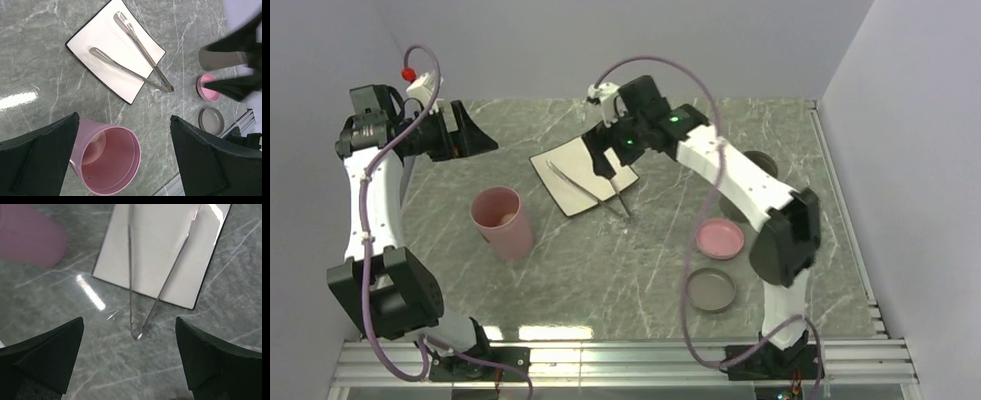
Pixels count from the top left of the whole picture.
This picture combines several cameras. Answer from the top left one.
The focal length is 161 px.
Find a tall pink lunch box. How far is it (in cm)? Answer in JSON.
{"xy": [106, 159], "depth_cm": 35.8}
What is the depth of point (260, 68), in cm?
28.8
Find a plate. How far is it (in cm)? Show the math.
Pixel: (101, 39)
Edges: (90, 20), (147, 77)
Apparent size = √((147 - 90)² + (77 - 20)²) = 81 px
True size ≈ 21.1 cm
Distance = focal length × true size / apparent size = 161 × 21.1 / 81 = 41.9 cm
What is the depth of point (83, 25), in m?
0.39
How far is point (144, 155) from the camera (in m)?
0.47
